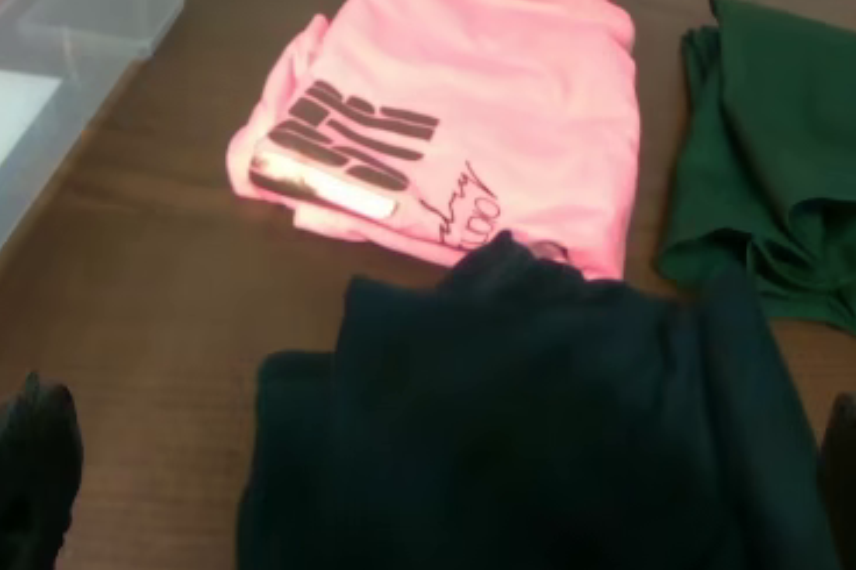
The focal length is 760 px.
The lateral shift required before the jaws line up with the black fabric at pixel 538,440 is 0.029 m to the right.
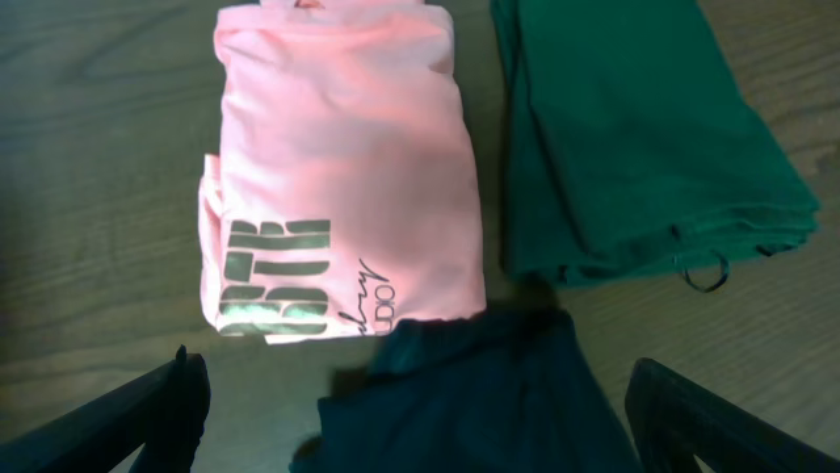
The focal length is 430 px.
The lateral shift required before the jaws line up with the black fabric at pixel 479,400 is 0.036 m to the right.
